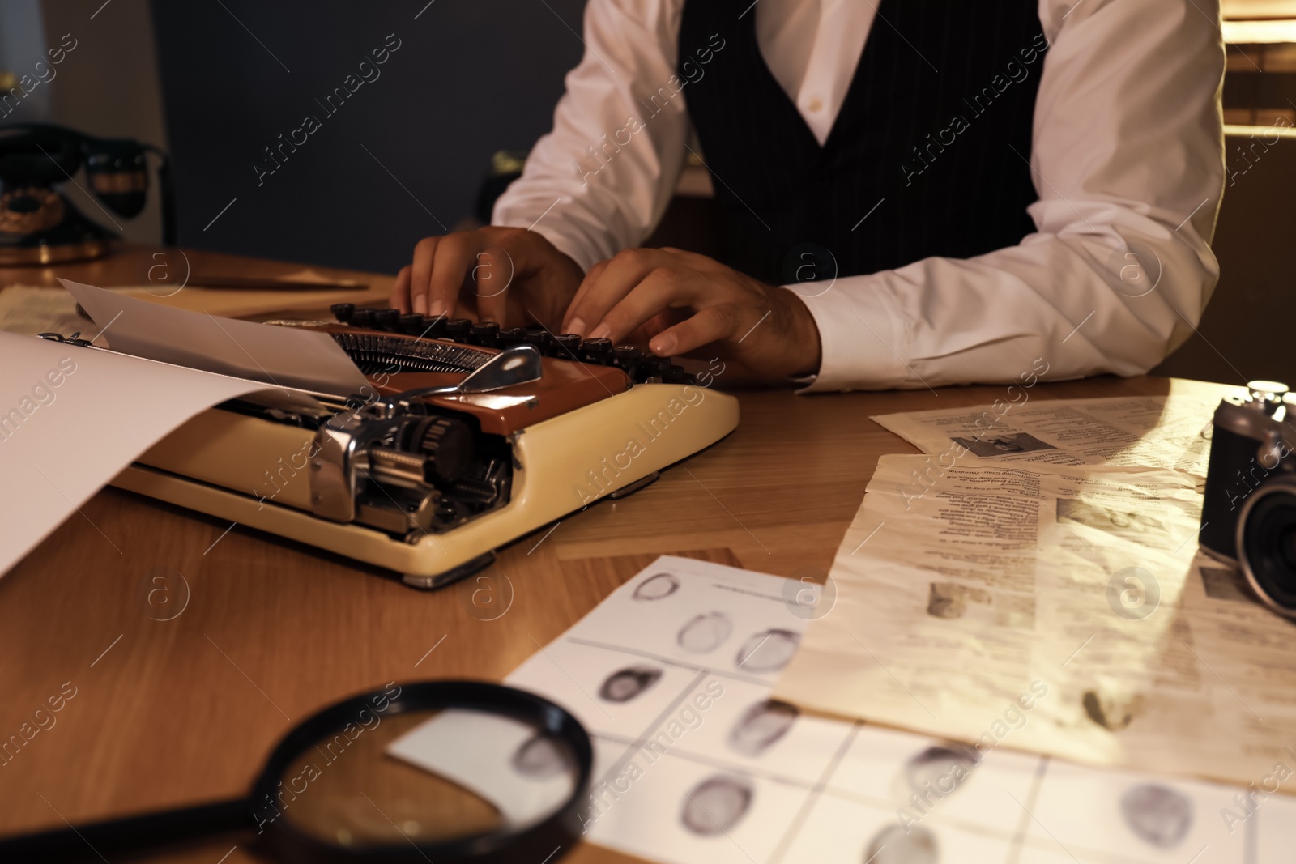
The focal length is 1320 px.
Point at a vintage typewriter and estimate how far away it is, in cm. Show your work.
Pixel: (440, 440)
Opposite edges: (113, 481), (735, 403)
Size in pixels = √((735 − 113)² + (481 − 403)²) = 627 px
Physical size ≈ 34.8 cm
Depth = focal length × physical size ÷ size in pixels = 1320 × 34.8 ÷ 627 = 73.3 cm
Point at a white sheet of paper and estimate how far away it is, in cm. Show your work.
Pixel: (222, 343)
Opposite edges: (64, 287), (364, 380)
Size in pixels = √((364 − 64)² + (380 − 287)²) = 314 px
Physical size ≈ 17.5 cm
Depth = focal length × physical size ÷ size in pixels = 1320 × 17.5 ÷ 314 = 73.6 cm
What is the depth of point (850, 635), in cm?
63.4
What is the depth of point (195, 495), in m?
0.763
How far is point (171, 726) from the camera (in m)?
0.582
